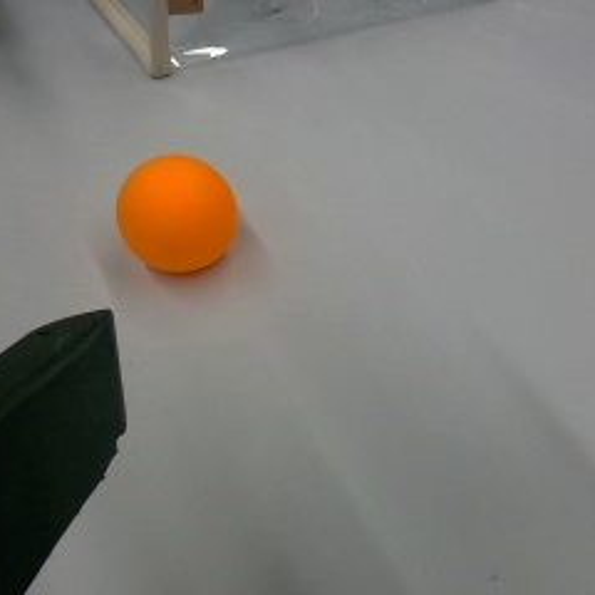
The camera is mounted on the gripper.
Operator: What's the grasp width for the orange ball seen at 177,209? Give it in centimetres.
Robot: 3.8 centimetres
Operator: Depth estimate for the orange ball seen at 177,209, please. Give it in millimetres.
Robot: 170 millimetres
